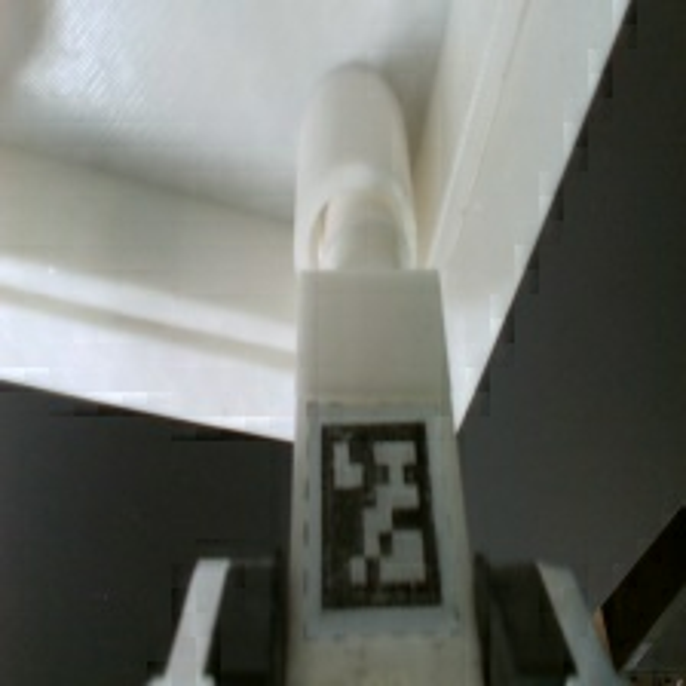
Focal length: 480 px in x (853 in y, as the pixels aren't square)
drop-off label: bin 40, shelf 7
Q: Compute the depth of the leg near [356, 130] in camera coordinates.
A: about 12.9 cm
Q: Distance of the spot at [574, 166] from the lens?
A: about 15.6 cm
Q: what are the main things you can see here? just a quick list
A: white part with a marker tag, big white panel with raised edges, gripper fingers, dark surface
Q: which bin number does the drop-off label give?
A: bin 40
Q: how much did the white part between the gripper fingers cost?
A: can't tell from the photo
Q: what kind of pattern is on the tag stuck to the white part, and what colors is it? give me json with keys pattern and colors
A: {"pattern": "blocky square marker code", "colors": ["black", "white"]}
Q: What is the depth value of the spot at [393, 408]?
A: about 8.1 cm
